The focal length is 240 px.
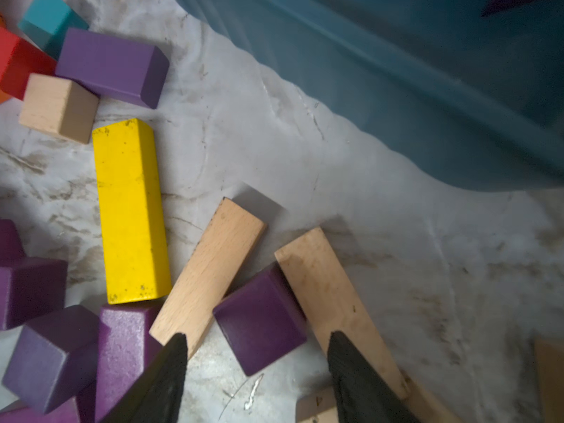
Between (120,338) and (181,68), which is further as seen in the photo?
(181,68)

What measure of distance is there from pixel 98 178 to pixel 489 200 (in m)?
0.197

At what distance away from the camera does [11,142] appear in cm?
14.2

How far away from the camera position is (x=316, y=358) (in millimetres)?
121

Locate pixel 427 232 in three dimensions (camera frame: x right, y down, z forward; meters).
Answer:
(0.069, 0.009, 0.121)

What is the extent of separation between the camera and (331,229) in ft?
0.409

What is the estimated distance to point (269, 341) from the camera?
0.096 metres

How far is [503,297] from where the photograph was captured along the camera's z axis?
118 millimetres

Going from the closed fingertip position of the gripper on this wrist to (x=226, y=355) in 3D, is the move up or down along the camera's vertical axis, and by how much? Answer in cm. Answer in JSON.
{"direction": "down", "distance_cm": 2.2}

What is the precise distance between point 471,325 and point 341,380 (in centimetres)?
7.3

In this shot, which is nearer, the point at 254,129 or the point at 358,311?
the point at 358,311

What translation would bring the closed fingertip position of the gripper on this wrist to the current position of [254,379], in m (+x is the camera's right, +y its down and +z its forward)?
(-0.006, 0.032, 0.028)

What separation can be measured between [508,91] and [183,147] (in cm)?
16.3

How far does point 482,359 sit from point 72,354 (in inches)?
7.47

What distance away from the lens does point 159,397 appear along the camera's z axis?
0.221 feet

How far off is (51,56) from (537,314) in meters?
0.290

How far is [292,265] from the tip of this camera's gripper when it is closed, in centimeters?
3.4

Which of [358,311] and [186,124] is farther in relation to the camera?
[186,124]

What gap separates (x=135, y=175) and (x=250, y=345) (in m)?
0.097

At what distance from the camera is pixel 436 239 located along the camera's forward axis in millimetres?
121

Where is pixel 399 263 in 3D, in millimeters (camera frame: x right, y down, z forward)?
(56, 24, 121)

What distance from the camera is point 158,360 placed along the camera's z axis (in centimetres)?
7.4

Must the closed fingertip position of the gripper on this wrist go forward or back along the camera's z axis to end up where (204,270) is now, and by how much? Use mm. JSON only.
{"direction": "forward", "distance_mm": 19}

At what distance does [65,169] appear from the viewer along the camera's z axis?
0.452ft

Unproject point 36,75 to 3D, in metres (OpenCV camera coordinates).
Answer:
(-0.142, -0.073, 0.122)
